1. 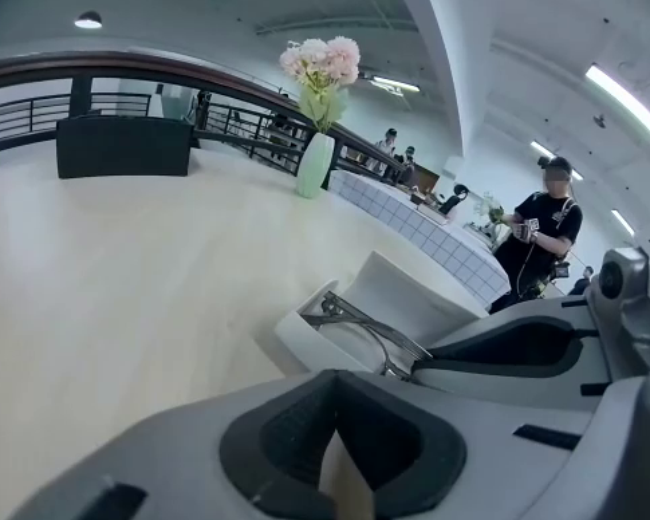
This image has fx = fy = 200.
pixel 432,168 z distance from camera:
173.3 in
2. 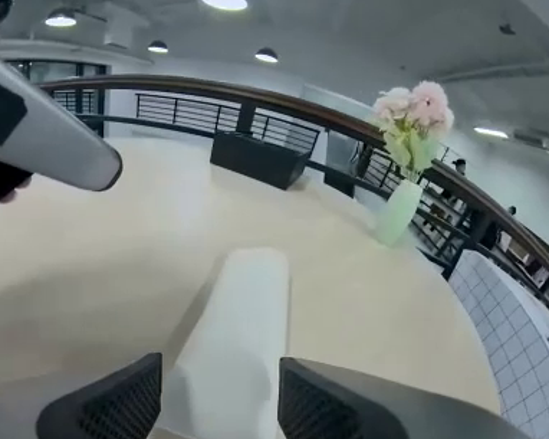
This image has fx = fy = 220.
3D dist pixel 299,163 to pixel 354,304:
14.3 in
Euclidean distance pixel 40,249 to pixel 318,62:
230.0 in
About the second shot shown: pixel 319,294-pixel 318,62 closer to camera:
Pixel 319,294
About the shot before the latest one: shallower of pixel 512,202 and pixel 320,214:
Pixel 320,214
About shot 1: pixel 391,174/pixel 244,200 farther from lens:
Pixel 391,174
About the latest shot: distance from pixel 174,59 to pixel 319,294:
259.9 in
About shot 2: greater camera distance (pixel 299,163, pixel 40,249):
Pixel 299,163
